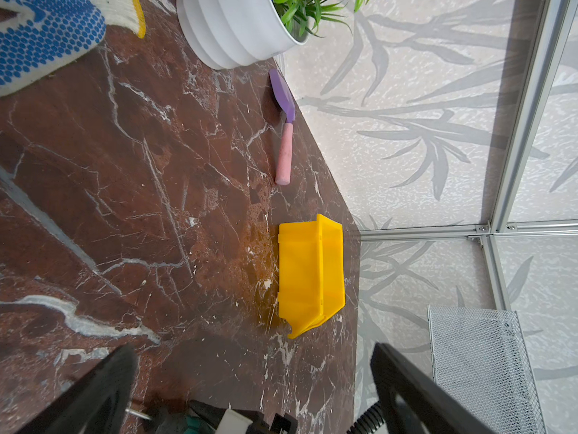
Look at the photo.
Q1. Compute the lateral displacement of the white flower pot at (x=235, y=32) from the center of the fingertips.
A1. left: 1.7 centimeters

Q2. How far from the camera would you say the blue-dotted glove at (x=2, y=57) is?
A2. 15.5 centimeters

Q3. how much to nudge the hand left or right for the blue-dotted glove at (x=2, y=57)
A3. left: 15.8 centimeters

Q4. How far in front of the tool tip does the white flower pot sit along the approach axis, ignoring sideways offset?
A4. 24.4 centimeters

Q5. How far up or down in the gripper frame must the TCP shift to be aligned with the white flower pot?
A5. up: 13.3 centimeters

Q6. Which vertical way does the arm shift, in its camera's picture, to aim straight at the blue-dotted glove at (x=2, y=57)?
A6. up

